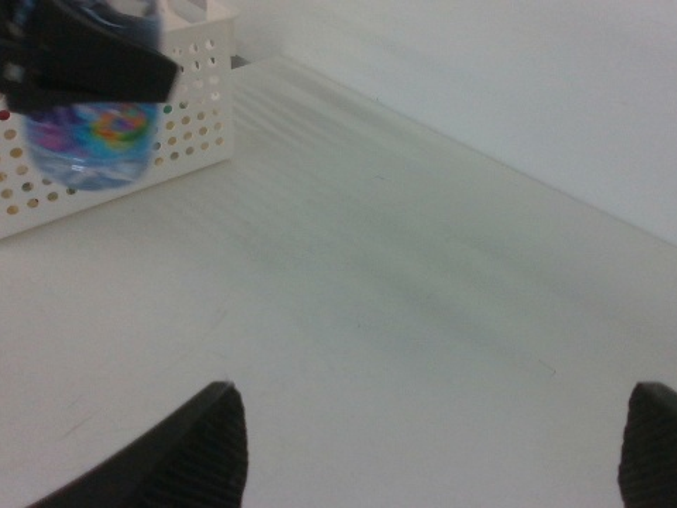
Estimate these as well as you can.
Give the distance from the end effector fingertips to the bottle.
259 mm
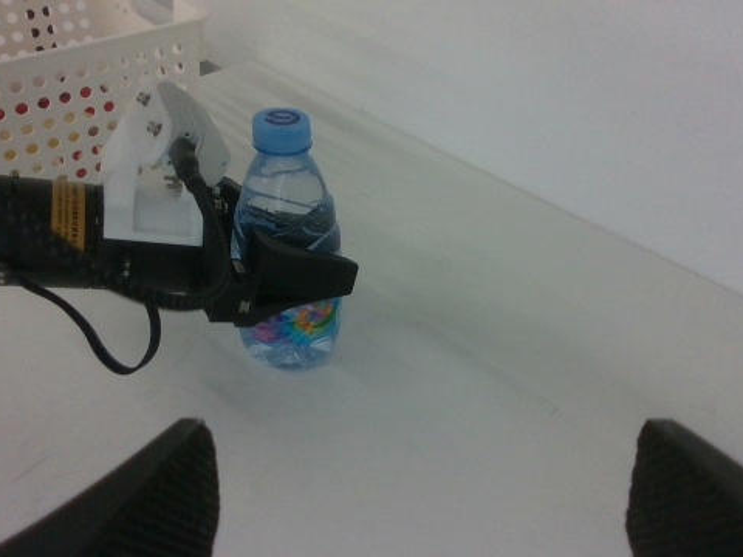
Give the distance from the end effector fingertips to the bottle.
277 mm
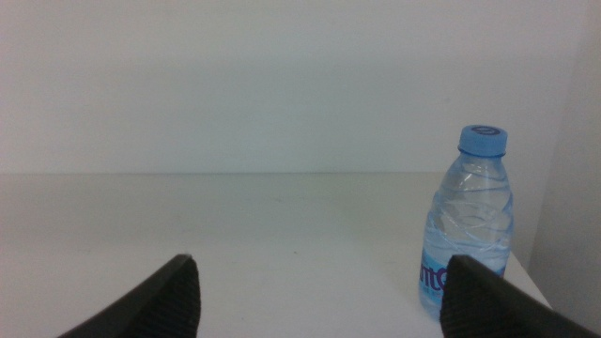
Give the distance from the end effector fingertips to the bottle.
229 mm
